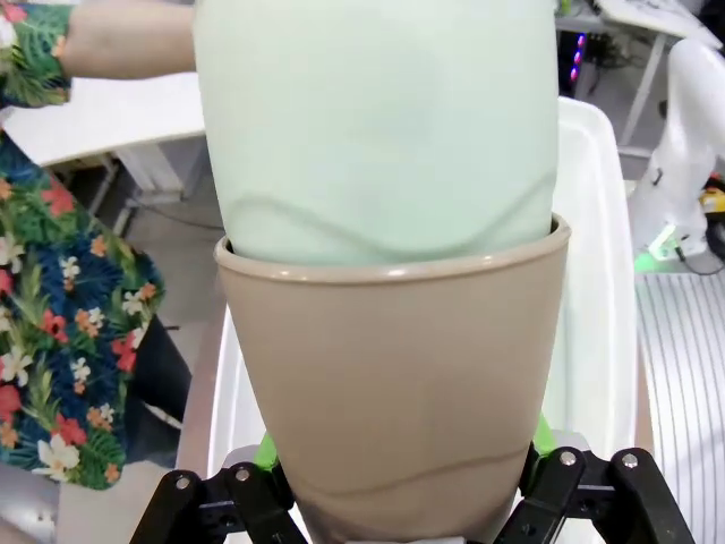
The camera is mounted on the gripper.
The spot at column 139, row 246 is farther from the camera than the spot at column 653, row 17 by sixty-two centimetres.
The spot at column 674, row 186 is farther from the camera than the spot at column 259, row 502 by forty-eight centimetres.
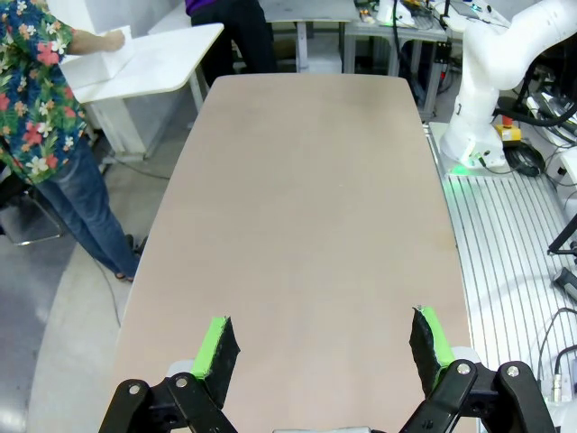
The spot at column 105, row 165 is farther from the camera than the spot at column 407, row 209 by one hundred fifty-four centimetres.
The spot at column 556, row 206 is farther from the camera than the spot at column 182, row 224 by fourteen centimetres.
